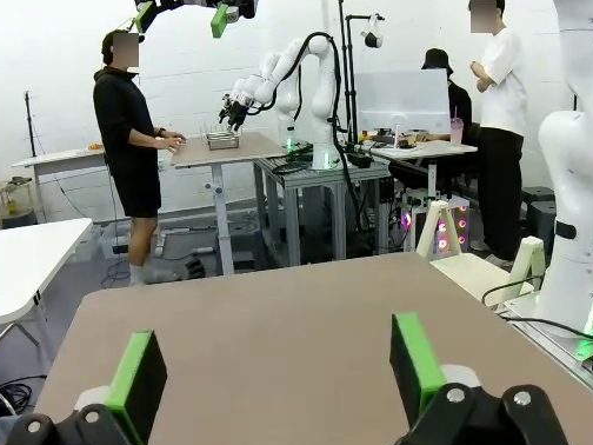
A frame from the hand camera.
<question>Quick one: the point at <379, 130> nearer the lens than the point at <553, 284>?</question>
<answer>Nope.</answer>
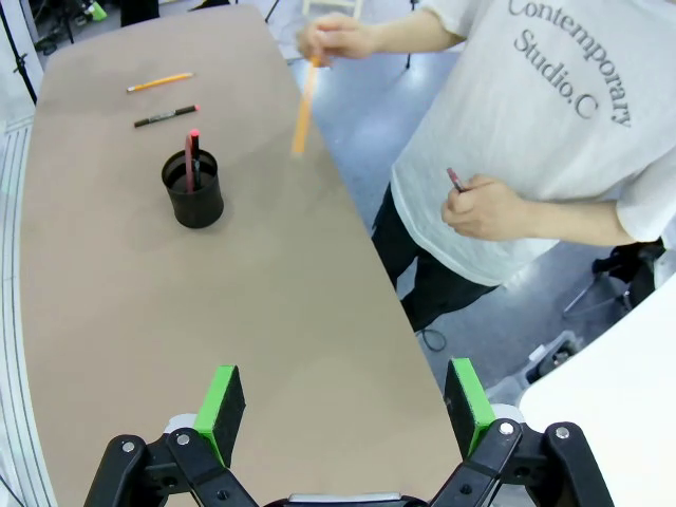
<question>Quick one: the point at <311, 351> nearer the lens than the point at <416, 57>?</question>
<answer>Yep.</answer>
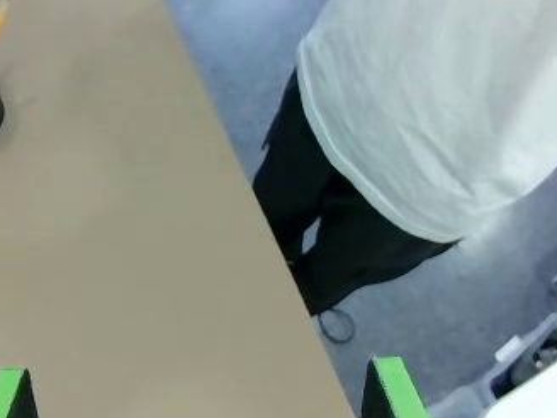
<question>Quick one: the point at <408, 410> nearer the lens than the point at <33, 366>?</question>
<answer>Yep.</answer>
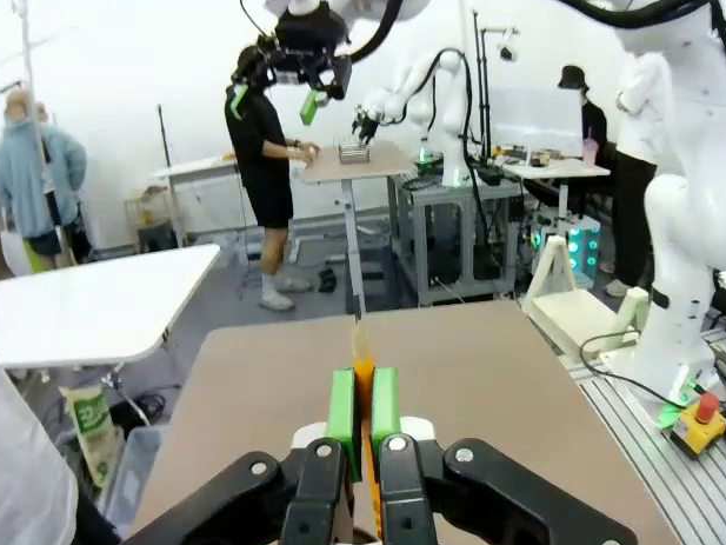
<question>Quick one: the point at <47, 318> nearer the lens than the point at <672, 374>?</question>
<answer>Nope.</answer>
